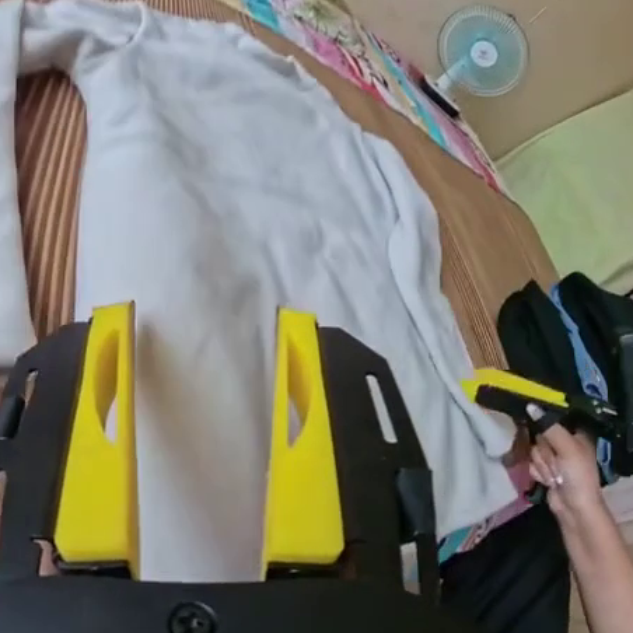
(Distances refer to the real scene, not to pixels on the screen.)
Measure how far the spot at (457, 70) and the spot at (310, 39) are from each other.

Estimated: 111 cm.

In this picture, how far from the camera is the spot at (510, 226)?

The camera is 148 cm from the spot at (510, 226).

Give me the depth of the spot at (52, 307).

Close to 24 cm.

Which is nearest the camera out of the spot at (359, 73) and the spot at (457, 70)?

The nearer one is the spot at (359, 73).

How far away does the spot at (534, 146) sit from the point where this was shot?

The camera is 276 cm from the spot at (534, 146).

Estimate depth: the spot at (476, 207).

125 cm from the camera.

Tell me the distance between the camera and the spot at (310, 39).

I'd estimate 111 cm.

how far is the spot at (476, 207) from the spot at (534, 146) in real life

Roughly 215 cm.

